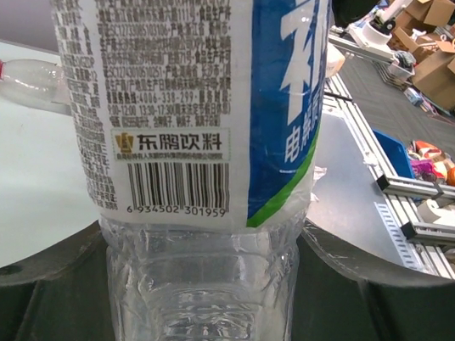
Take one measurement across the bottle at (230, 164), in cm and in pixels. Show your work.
Real size ≈ 5.7 cm
Endpoints: (83, 164), (313, 164)
Apparent size = 313 - 83 = 230 px
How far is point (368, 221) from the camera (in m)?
0.652
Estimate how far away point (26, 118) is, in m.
0.525
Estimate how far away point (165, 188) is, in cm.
7.9
